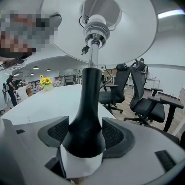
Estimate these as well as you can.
In the depth comparison of the spot at (41, 117) and the spot at (111, 72), the closer one is the spot at (41, 117).
The estimated depth of the spot at (131, 108) from the camera is 78 cm.
The spot at (77, 72) is at a depth of 526 cm.
